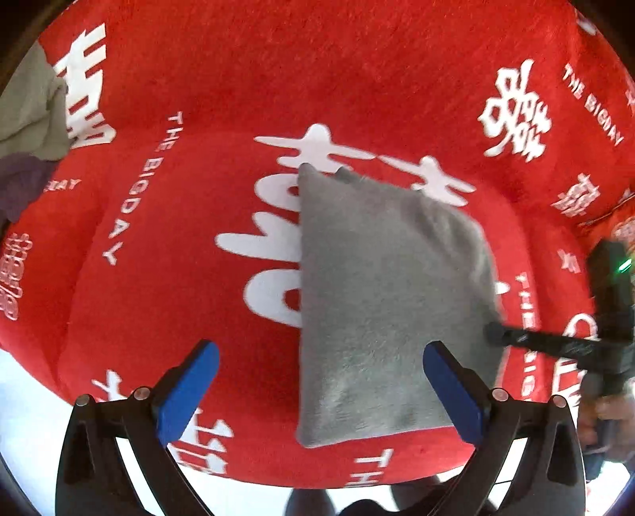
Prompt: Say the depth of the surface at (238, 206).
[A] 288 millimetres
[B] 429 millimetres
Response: [A] 288 millimetres

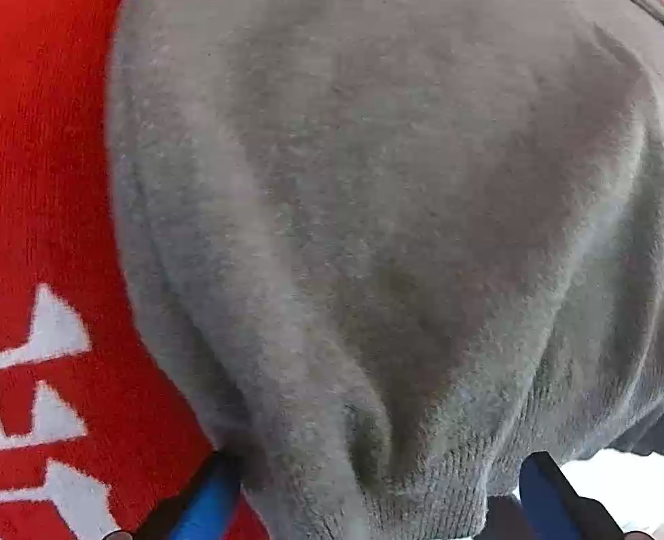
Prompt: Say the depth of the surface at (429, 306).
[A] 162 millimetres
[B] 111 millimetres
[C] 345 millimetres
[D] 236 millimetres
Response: [B] 111 millimetres

